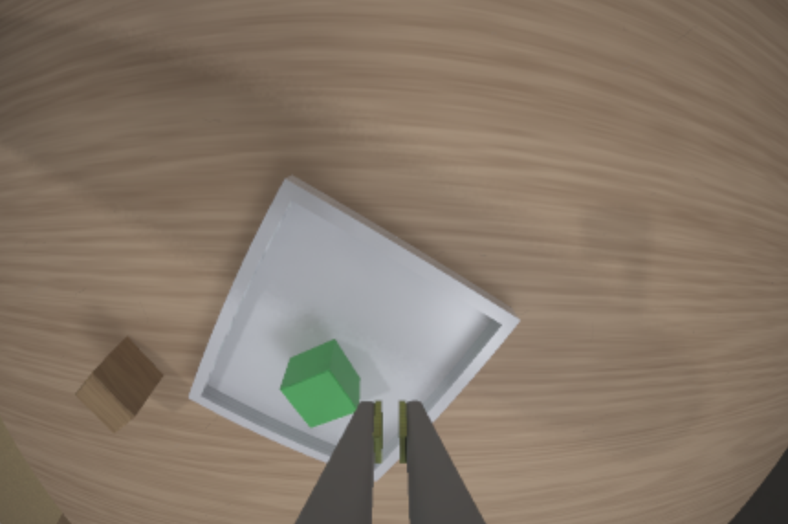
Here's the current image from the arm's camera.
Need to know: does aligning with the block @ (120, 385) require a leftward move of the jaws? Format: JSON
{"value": true}
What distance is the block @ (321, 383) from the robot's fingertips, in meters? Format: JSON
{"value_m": 0.079}
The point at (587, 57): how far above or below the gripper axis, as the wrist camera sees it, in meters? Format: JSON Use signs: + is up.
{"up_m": 0.128}
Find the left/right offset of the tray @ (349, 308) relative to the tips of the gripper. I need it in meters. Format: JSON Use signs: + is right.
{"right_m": -0.023}
